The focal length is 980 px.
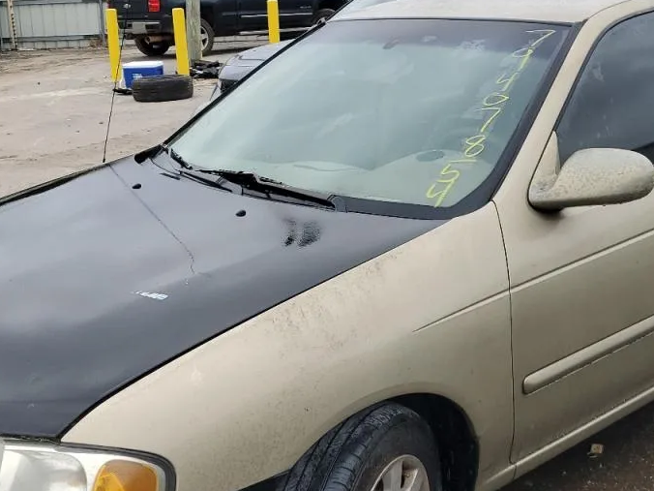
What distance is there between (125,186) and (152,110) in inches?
418

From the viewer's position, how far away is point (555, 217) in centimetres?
273

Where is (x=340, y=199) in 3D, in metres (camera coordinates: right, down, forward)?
(0.04, -0.13, 2.77)

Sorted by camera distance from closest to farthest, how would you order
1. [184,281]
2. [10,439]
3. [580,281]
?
[10,439] < [184,281] < [580,281]

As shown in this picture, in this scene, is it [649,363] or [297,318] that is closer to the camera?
[297,318]

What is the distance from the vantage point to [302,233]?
8.38 feet

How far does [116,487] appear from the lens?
1.90 meters

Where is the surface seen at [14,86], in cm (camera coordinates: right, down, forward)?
(-544, -276, 1729)

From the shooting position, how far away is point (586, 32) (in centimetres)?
310

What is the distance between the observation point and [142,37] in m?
20.5

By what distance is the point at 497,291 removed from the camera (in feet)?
8.33

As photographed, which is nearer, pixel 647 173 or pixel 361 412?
pixel 361 412

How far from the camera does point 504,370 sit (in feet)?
8.44

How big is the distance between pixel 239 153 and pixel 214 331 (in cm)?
124

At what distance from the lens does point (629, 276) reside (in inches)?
115

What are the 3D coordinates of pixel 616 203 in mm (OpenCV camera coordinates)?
(797, -114, 2690)

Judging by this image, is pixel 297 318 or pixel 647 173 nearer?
pixel 297 318

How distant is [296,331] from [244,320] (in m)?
0.12

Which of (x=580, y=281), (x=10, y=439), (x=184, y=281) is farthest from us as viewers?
(x=580, y=281)

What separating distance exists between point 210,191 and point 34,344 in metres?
0.97

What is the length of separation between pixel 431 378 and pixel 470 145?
0.80 meters

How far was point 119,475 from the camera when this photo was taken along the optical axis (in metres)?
1.90

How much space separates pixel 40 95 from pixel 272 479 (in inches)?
580
